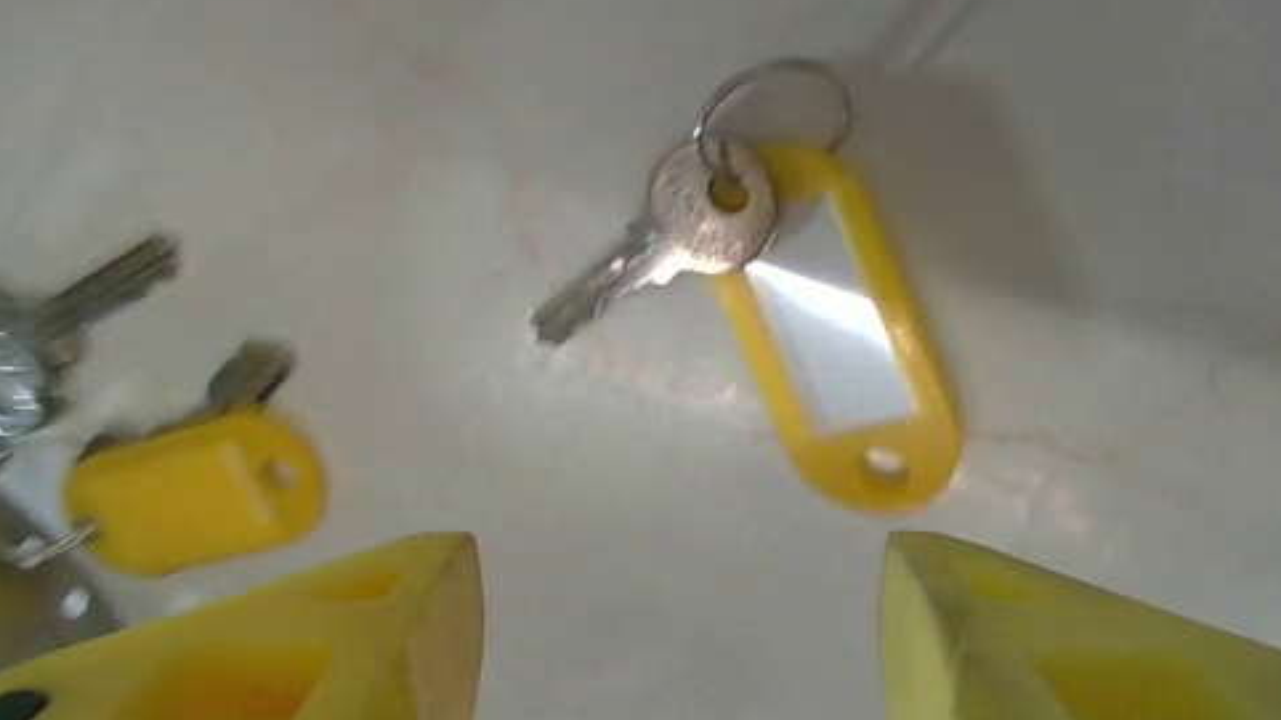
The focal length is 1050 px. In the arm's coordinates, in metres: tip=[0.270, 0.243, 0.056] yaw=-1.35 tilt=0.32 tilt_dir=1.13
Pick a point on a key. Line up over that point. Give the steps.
Key: at (687, 232)
Where the gripper would land: (764, 394)
Error right in the image ≈ -0.011 m
Error up in the image ≈ 0.021 m
Image right, in the arm's axes = (cos(yaw), sin(yaw)) = (cos(-1.35), sin(-1.35)) = (0.219, -0.976)
Image up, in the arm's axes = (-sin(yaw), cos(yaw)) = (0.976, 0.219)
Move = error right × image right + error up × image up = -0.011 × (0.219, -0.976) + 0.021 × (0.976, 0.219) = (0.018, 0.015) m
Target = tip + move = (0.270, 0.243) + (0.018, 0.015) = (0.288, 0.258) m
Distance to move = √(0.018² + 0.015²) = 0.023 m
Lined up already (within 0.02 m)? 0.023 ≥ 0.02, so no
